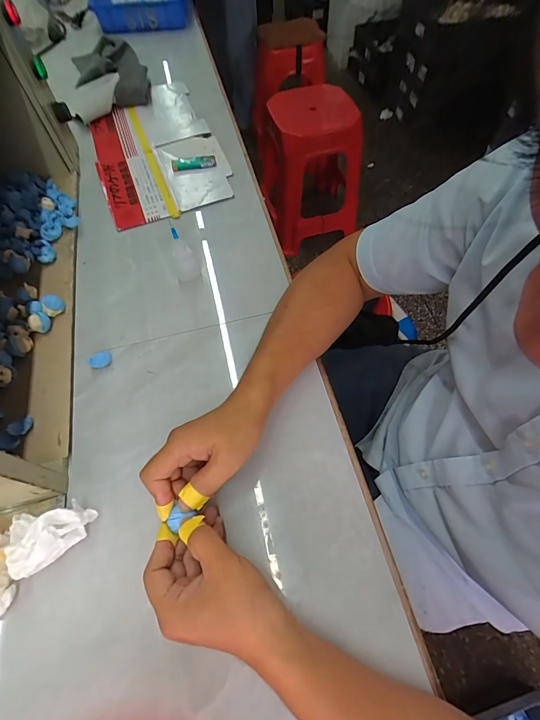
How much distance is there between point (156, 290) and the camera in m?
0.521

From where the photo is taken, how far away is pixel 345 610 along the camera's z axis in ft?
1.093

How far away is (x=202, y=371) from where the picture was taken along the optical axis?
1.497 ft

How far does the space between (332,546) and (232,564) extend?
0.385ft

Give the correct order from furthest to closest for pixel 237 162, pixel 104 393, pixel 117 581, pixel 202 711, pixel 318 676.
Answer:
pixel 237 162 → pixel 104 393 → pixel 117 581 → pixel 202 711 → pixel 318 676

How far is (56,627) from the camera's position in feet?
1.098

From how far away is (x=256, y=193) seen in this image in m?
0.620

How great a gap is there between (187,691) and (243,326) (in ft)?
1.252

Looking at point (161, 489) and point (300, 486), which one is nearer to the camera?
point (161, 489)

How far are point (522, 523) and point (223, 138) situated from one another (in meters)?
0.743

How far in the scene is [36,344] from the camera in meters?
0.466

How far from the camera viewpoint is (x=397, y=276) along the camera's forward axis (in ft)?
1.336

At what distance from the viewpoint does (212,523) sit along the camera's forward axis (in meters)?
0.351

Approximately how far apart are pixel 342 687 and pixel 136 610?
199 millimetres

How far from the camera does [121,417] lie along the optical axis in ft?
1.416

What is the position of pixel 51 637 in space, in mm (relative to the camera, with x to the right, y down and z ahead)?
(-203, 257, 330)

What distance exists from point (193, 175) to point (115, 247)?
0.653ft

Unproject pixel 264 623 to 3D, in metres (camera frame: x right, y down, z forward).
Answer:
(-0.004, 0.202, 0.273)

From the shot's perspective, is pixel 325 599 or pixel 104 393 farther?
pixel 104 393

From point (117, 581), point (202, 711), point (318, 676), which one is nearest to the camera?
point (318, 676)

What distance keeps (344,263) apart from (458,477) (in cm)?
27.3

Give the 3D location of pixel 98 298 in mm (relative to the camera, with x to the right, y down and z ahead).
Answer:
(-253, -91, 525)

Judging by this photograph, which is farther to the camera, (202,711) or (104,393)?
(104,393)
